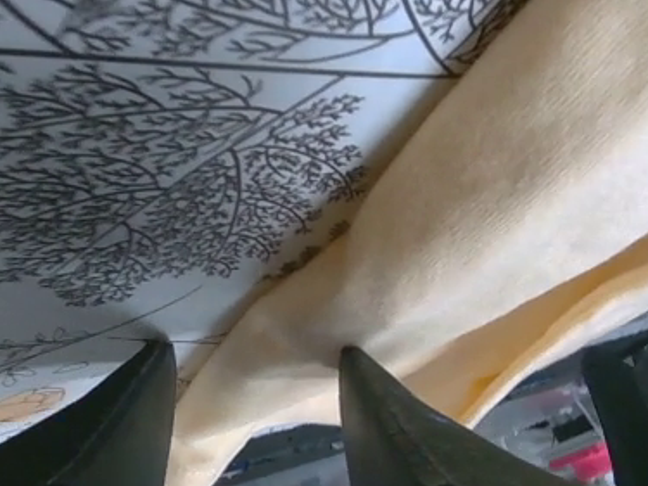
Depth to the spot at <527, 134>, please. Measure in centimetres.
9 cm.
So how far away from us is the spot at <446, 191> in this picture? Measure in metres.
It's about 0.10 m away.
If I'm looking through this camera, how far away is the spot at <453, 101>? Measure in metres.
Roughly 0.10 m from the viewpoint.
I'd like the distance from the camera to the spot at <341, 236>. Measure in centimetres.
Roughly 13 cm.
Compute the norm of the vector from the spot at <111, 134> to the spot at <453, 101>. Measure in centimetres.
The distance is about 5 cm.
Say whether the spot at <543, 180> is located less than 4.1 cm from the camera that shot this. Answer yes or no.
No
